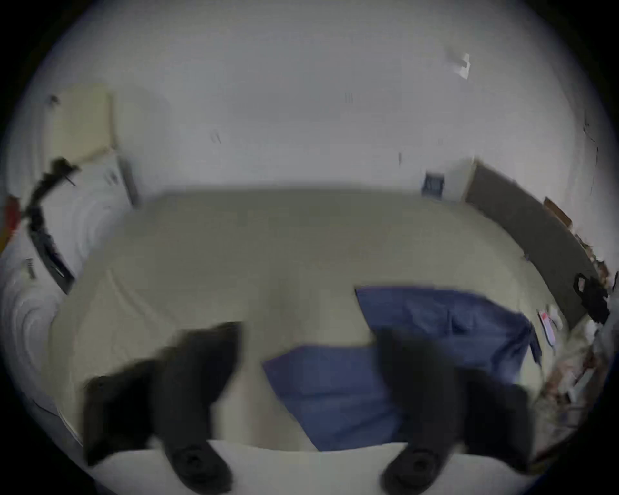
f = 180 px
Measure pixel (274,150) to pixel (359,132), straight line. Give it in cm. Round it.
44 cm
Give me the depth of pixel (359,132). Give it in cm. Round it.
78 cm
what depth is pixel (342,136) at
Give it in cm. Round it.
79 cm
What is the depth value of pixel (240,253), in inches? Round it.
18 in
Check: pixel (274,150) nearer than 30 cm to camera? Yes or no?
no
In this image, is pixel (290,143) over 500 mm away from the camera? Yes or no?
yes
